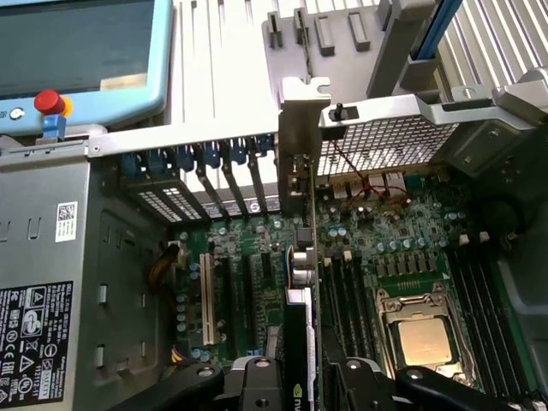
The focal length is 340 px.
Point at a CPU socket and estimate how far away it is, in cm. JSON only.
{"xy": [421, 334], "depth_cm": 31.0}
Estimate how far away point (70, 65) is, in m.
0.427
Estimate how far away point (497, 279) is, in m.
0.327
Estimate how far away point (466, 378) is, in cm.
29.8
